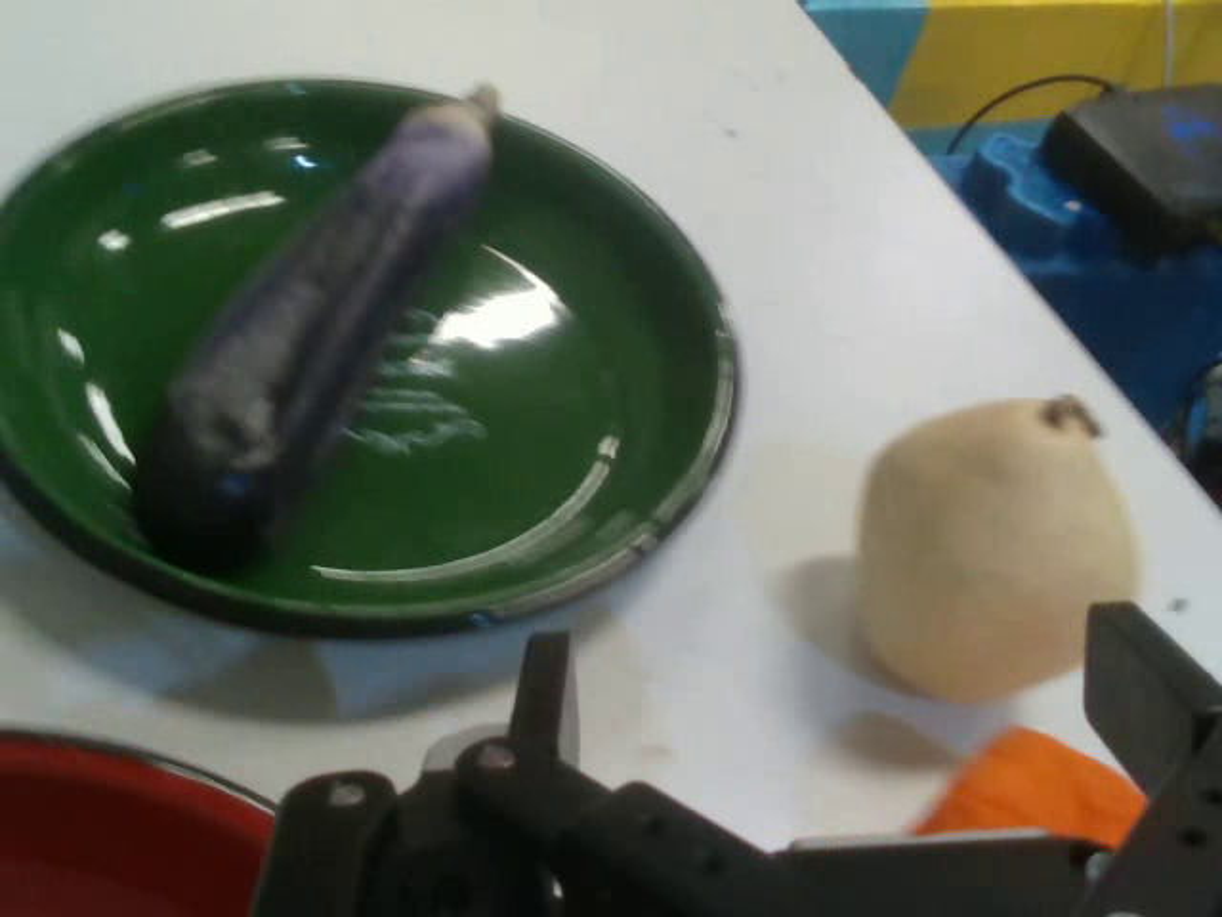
Prompt: Suppose the pear is moved to where the eggplant now sits. Which way does it go in the image, right or left?
Response: left

Prompt: Which way does the eggplant travel if it's shoved inward, toward the photo's middle, left or right?
Response: right

Prompt: Is the right half of the image free of the pear?
Response: no

